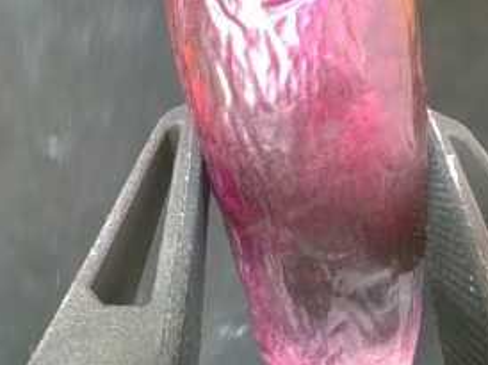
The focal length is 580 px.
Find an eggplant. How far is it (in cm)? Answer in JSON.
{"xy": [298, 93], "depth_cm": 8.9}
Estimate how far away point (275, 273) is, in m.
0.105
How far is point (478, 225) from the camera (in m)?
0.090
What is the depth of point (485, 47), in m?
0.204
